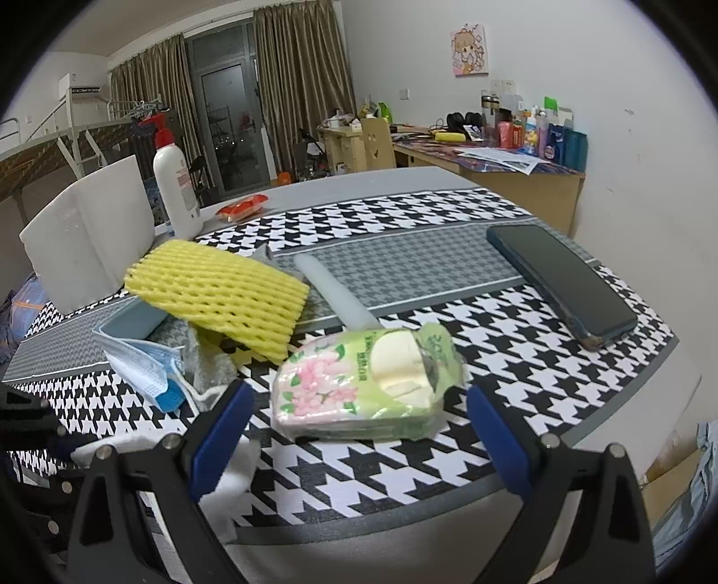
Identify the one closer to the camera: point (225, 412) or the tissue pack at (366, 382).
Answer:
point (225, 412)
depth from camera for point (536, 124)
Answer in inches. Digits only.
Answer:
27.1
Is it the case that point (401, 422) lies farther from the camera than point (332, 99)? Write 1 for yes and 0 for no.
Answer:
0
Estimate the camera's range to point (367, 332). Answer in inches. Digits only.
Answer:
5.6
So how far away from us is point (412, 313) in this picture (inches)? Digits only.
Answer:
7.2
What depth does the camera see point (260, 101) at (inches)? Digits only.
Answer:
108.2
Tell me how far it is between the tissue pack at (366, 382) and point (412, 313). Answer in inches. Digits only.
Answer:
3.0
